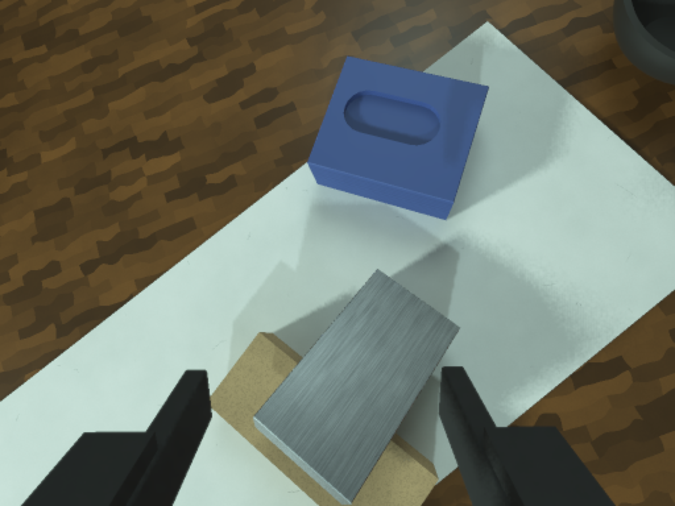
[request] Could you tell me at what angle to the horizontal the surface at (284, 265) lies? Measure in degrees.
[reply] 0 deg.
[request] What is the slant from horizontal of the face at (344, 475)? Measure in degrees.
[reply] 25 deg.
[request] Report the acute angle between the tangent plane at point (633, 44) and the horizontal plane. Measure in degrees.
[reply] 81 deg.
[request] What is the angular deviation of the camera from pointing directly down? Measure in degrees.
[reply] 14 deg.
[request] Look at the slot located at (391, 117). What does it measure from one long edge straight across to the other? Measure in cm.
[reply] 2.9 cm.
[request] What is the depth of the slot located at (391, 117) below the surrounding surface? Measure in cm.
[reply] 0.5 cm.
